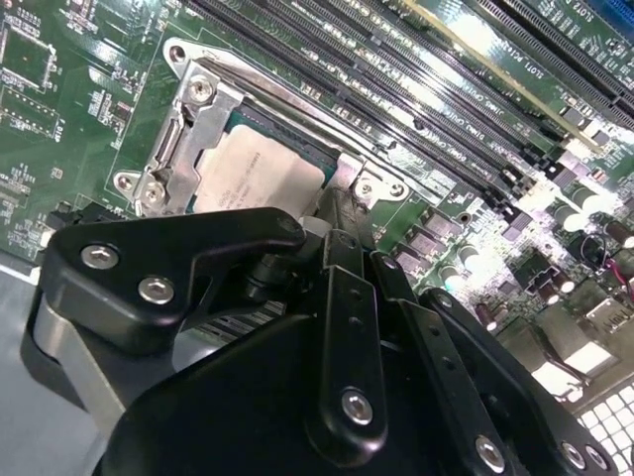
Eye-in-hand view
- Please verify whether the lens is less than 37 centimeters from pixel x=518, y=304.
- Yes
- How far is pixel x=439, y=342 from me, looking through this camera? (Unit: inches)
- 3.5 inches
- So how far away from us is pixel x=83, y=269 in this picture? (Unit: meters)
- 0.066 meters
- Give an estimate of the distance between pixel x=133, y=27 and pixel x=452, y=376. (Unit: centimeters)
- 14.4 centimeters
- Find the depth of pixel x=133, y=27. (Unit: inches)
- 5.2 inches
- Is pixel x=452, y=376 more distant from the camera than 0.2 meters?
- No
